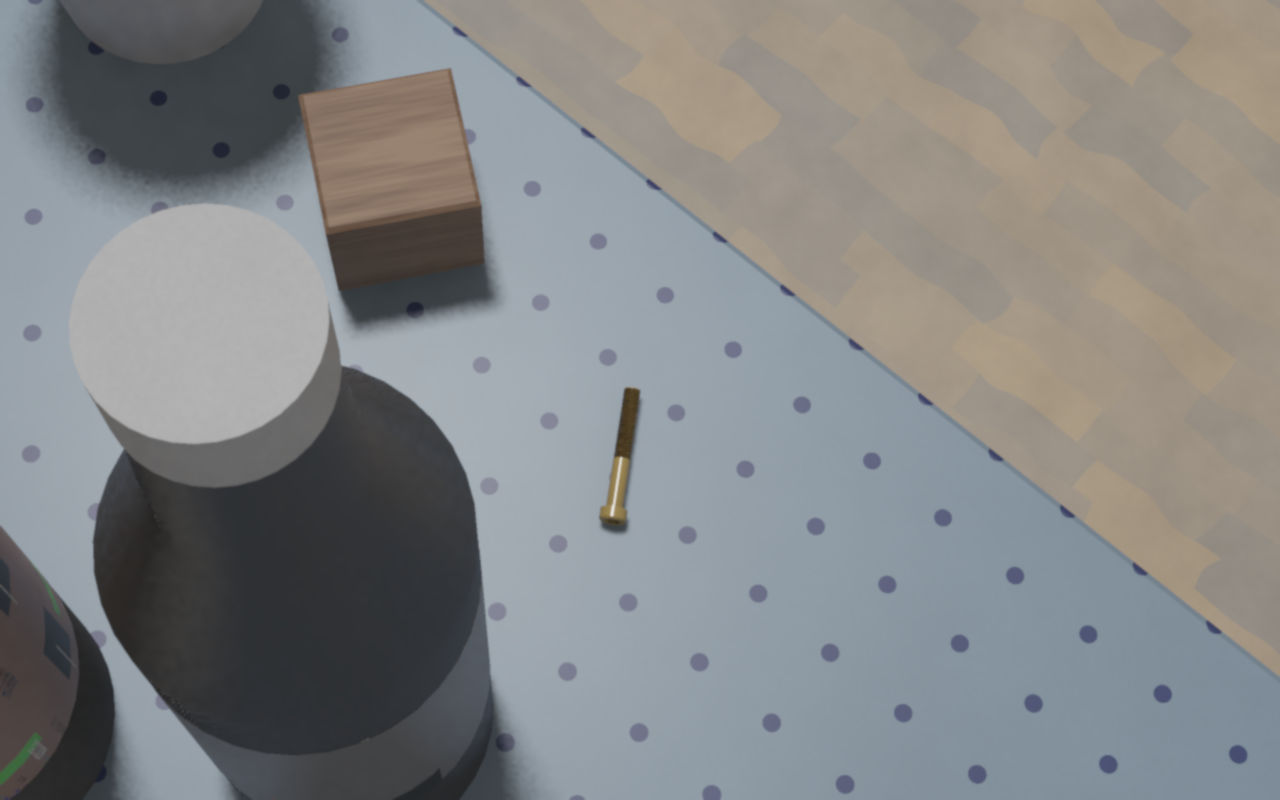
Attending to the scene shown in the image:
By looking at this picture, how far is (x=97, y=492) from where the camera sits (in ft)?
1.586

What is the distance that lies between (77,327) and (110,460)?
0.242m

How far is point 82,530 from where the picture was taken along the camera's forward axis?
0.480 meters

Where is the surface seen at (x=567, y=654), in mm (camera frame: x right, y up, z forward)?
(-16, -56, 476)

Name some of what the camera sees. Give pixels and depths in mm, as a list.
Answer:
- bolt [621,460]: 486 mm
- cube [394,178]: 474 mm

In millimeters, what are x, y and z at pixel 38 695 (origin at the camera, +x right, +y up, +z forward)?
(-111, -55, 401)

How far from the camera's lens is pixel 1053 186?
1408 millimetres

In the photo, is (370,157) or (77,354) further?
(370,157)

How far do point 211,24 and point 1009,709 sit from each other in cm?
24.1

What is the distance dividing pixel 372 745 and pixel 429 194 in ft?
0.504

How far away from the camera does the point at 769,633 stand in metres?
0.480

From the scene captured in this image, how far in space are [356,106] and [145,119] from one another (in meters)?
0.065

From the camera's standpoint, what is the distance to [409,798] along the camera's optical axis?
419mm

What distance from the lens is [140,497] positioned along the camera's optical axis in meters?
0.303

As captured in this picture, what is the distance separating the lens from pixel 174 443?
0.247 m

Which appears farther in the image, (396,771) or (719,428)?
(719,428)

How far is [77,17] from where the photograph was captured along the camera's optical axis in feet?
1.660

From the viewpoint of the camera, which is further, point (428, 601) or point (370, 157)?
point (370, 157)
